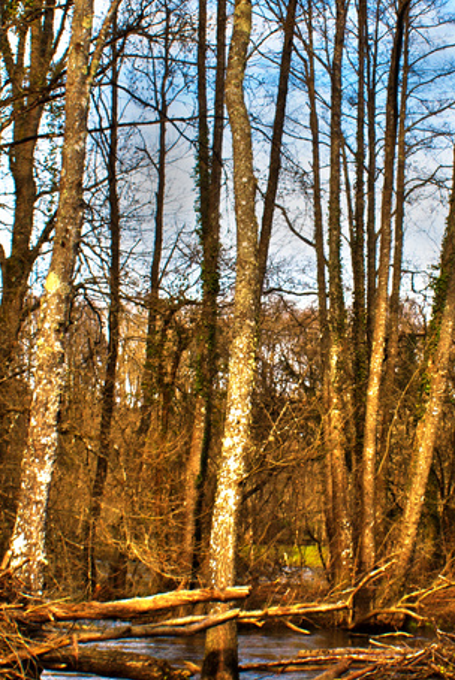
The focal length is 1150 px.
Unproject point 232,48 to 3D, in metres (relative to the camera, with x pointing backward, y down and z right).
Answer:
(-14.59, -3.68, 0.08)

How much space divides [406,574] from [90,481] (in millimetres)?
6591

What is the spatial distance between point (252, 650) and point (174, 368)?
30.7ft

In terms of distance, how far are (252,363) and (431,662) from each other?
4033 mm

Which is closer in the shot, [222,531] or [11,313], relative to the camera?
[222,531]

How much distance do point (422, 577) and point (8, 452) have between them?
8378 millimetres

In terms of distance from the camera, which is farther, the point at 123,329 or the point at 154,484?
the point at 123,329

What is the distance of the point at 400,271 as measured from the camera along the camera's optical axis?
2485cm

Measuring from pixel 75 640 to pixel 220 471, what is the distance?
2651mm

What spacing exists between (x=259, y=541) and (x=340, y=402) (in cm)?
466

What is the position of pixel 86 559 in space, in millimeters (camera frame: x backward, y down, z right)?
(-24159, 4544, -2890)

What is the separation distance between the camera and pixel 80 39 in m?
14.1

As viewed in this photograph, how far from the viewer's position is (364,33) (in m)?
26.5

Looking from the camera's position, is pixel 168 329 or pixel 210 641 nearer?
pixel 210 641

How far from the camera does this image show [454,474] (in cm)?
2591

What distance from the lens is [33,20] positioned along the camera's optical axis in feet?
69.3

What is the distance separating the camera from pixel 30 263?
20556mm

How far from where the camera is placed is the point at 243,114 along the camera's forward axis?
14.2 m

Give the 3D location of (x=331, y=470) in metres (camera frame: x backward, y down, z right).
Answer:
(-24.46, 2.78, 2.23)

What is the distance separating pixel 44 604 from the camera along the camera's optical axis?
11937mm

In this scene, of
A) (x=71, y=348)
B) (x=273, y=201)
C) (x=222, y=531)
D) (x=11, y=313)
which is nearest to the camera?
(x=222, y=531)

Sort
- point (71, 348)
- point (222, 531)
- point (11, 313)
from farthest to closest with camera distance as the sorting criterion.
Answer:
point (71, 348), point (11, 313), point (222, 531)

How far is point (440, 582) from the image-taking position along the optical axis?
50.4 ft
